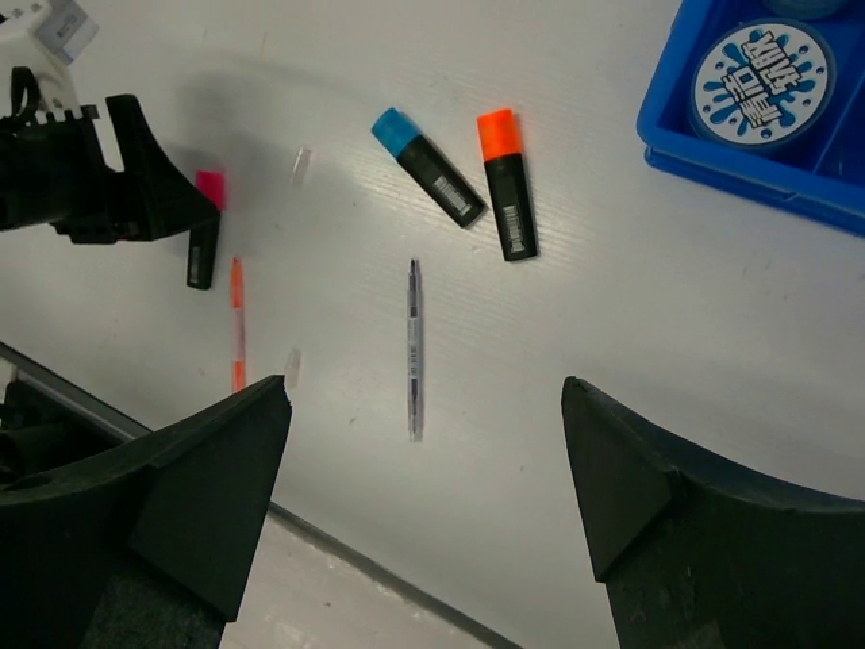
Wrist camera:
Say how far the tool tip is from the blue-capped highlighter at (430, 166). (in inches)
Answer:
10.7 inches
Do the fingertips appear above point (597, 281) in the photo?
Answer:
no
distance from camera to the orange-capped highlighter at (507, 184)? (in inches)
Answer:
14.6 inches
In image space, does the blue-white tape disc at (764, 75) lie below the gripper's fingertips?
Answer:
no
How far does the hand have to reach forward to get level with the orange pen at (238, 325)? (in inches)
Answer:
8.7 inches
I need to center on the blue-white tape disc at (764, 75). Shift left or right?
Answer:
right
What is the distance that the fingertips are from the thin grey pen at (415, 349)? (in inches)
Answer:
10.5 inches
